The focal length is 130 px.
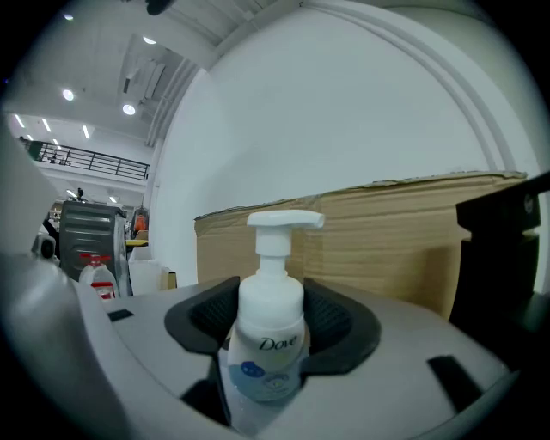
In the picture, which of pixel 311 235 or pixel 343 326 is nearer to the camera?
pixel 343 326

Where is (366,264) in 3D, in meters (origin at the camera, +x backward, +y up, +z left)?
(-0.102, -0.044, -0.087)

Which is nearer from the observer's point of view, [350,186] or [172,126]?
[350,186]

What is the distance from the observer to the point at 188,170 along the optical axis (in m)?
0.50

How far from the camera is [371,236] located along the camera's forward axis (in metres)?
0.10

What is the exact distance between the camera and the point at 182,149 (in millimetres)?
658

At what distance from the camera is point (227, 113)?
0.37 meters

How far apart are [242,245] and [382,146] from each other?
24.3cm

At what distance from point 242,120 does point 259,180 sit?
0.710 ft

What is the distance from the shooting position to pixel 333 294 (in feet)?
0.20

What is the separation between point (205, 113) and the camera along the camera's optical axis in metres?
0.53

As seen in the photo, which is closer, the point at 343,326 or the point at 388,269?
the point at 343,326

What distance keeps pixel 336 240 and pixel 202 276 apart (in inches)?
12.53

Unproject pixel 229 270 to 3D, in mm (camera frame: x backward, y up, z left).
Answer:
(-220, -96, 80)

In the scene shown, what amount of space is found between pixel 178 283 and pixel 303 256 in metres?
0.64

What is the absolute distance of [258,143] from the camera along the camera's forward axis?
250 mm

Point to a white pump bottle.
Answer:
(267, 343)

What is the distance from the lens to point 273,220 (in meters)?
0.07
